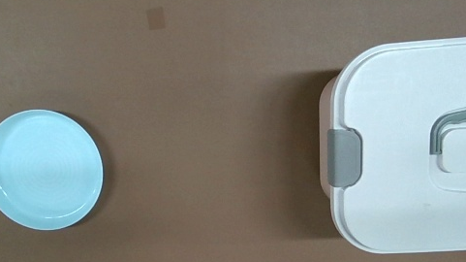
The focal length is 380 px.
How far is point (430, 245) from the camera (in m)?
0.429
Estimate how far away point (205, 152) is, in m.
0.571
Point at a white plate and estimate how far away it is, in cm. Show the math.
Position in the image: (43, 173)
Opposite edges: (42, 110), (42, 229)
Apparent span = 229 - 110 = 119 px
True span ≈ 18.5 cm
Distance = focal length * true span / apparent span = 380 * 18.5 / 119 = 59.1 cm
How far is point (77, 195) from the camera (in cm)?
58.4
